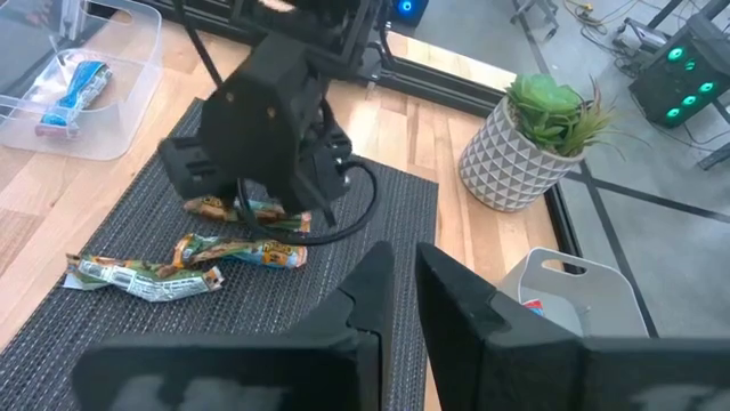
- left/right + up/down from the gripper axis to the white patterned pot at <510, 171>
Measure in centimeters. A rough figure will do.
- The gripper should go 18 centimeters right and 8 centimeters down.
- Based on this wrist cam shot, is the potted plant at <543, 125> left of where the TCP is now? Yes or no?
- No
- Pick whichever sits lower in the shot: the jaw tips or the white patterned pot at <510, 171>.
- In the shot, the jaw tips appear lower than the white patterned pot at <510, 171>.
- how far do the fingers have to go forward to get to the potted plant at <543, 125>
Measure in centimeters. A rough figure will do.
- Approximately 36 centimeters.
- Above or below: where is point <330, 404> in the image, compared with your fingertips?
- Point <330, 404> appears below the fingertips in the image.
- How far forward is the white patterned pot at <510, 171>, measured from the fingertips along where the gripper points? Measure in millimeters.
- 377 millimeters from the fingertips.
